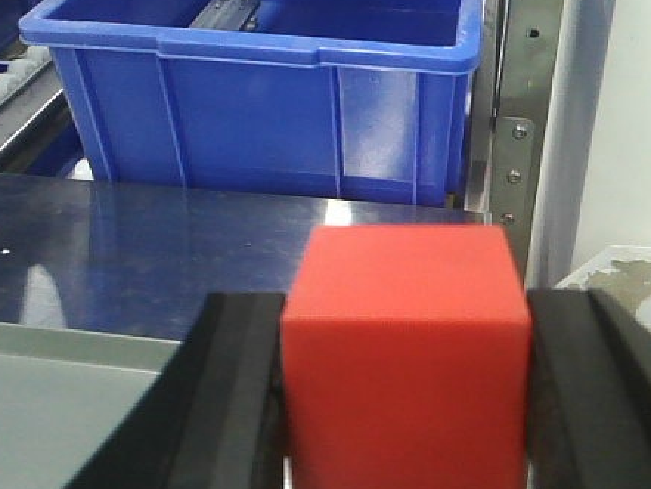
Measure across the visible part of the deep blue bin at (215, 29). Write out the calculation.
Physical size: about 35.0 cm
Edge pixels: (23, 19), (479, 45)
Apparent size = sqrt((479 - 23)^2 + (45 - 19)^2) = 457 px
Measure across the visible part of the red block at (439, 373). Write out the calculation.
Physical size: about 3.2 cm
Edge pixels: (284, 373), (526, 373)
Apparent size = 526 - 284 = 242 px
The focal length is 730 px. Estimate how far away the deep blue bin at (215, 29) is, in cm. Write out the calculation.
Depth = focal length * physical size / apparent size = 730 * 35.0 / 457 = 55.9 cm
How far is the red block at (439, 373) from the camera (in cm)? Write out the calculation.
Depth = focal length * physical size / apparent size = 730 * 3.2 / 242 = 9.7 cm
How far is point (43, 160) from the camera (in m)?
0.716
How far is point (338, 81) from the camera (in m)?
0.557
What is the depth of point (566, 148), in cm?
91.7
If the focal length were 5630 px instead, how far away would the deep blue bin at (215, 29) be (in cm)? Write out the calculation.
Depth = focal length * physical size / apparent size = 5630 * 35.0 / 457 = 431.2 cm
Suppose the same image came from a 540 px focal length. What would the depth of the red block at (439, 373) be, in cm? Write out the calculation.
Depth = focal length * physical size / apparent size = 540 * 3.2 / 242 = 7.1 cm
